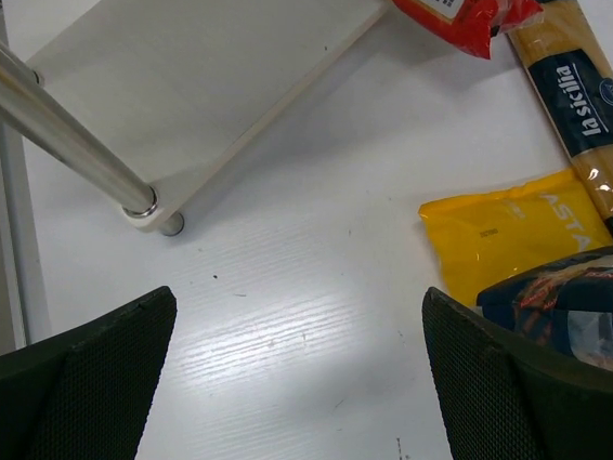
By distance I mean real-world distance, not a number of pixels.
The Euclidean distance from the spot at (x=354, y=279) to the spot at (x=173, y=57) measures 0.253 m.
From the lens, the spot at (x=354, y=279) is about 0.384 m away.
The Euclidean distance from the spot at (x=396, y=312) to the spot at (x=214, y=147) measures 0.210 m.
